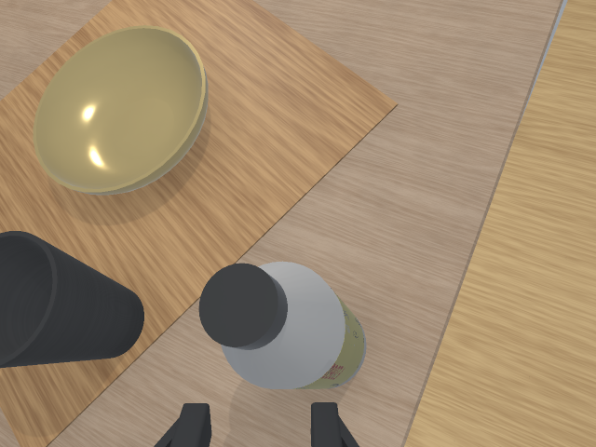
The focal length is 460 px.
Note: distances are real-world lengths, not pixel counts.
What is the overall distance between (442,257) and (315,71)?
0.191 meters

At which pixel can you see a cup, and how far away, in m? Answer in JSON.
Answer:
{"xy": [73, 312], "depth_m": 0.267}

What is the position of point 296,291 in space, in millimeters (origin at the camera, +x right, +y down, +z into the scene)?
(-1, 28, 188)

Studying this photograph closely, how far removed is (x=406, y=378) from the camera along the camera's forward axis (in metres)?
0.297

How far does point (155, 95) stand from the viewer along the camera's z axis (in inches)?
16.56

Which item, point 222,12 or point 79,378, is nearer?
point 79,378

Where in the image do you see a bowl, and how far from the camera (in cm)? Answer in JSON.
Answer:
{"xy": [121, 111], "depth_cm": 42.5}

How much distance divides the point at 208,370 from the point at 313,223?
0.132 m

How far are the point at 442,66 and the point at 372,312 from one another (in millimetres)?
204

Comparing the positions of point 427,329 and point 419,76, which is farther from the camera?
point 419,76

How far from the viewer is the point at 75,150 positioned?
0.408m

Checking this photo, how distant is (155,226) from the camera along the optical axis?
0.379m

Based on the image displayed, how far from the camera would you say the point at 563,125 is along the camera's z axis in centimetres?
104.6

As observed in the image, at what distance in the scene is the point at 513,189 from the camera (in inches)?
40.36

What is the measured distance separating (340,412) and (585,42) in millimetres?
1178

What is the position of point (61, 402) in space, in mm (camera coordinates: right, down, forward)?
(-179, 136, 347)

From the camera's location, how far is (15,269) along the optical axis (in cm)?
30.1

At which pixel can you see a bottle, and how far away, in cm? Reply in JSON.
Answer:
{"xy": [300, 322], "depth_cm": 18.3}

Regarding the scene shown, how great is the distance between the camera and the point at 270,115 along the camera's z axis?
1.274 ft

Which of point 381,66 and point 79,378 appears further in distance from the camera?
point 381,66
